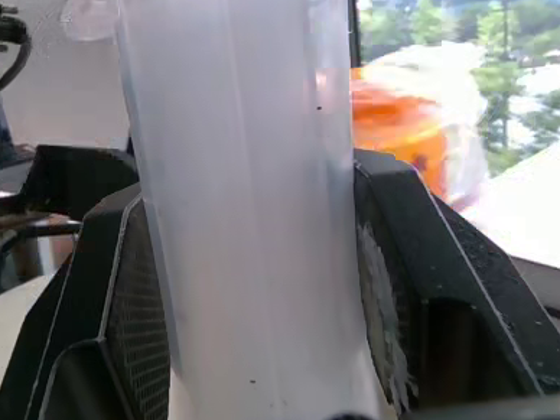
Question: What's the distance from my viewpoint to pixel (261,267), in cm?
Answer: About 8.6 cm.

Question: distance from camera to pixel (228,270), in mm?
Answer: About 86 mm.

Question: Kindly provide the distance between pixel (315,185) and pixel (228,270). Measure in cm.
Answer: About 1.8 cm.

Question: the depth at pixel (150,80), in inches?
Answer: About 3.2 in.

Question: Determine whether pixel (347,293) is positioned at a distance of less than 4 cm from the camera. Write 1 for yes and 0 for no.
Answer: 0

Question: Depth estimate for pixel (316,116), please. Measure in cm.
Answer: About 8.2 cm.

